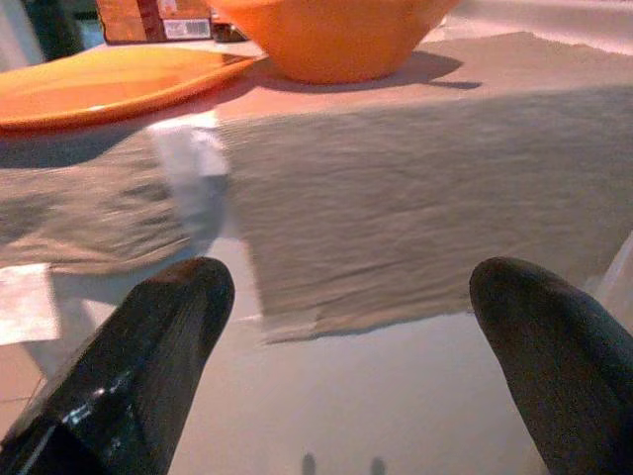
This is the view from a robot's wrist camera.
real distance the surface at (155, 185) to the bowl @ (331, 39)	5.7 inches.
estimated 3D distance, the surface at (340, 142) to the surface at (496, 143)	4.2 inches.
straight-line distance the surface at (170, 254) to the surface at (444, 207)	8.0 inches.
the surface at (535, 281) depth value	3.2 inches.
estimated depth of the bowl @ (331, 39)	10.0 inches.
farther from camera (the surface at (155, 185) vs the surface at (444, 207))	The surface at (444, 207).
depth reading for the surface at (121, 164)	9.5 inches.
